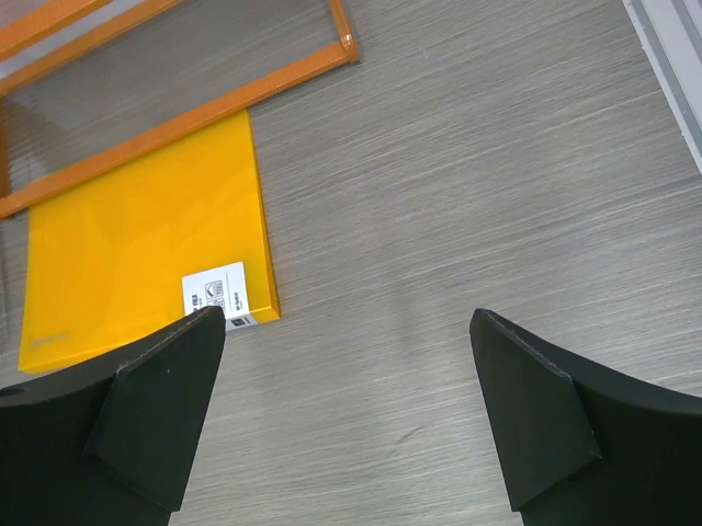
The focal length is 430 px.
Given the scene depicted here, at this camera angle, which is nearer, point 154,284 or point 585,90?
point 585,90

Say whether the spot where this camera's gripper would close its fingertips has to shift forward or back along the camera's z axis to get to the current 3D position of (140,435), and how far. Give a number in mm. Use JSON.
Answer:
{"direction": "back", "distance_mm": 57}

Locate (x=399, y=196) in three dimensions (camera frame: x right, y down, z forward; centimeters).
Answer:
(4.5, -6.2, 40.8)

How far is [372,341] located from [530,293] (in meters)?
0.144

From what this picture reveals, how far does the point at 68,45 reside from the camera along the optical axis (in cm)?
53.7

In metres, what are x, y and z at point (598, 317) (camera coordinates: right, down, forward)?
(0.200, 0.045, 0.348)

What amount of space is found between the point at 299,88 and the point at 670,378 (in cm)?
42.8

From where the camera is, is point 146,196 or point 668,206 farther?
point 146,196

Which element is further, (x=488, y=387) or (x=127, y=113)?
(x=127, y=113)

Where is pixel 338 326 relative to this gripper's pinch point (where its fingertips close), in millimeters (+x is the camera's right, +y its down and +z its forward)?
(-11, 42, 256)

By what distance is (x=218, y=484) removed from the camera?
414 millimetres

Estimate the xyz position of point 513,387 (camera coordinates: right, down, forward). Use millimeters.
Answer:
(42, 32, 110)

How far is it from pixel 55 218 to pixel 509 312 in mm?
521

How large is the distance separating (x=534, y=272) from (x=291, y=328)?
0.228 metres

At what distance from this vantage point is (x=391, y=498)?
0.370 m

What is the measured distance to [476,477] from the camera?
1.164 ft

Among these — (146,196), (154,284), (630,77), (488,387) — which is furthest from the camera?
(146,196)

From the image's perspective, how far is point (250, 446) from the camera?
0.411 meters

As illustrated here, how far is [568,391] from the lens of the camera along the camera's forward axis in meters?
0.082

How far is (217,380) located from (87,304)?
6.95 inches

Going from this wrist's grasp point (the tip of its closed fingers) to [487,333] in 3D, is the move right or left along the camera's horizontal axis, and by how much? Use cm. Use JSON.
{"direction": "right", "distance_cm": 4.4}

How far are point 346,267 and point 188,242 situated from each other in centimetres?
17.2

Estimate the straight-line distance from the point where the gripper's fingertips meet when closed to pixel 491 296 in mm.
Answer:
255

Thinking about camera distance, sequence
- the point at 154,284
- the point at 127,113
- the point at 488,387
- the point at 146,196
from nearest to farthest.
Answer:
the point at 488,387 < the point at 154,284 < the point at 146,196 < the point at 127,113

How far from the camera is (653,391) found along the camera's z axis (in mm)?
77

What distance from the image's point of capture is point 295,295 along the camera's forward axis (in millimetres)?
421

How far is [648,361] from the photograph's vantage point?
33.4cm
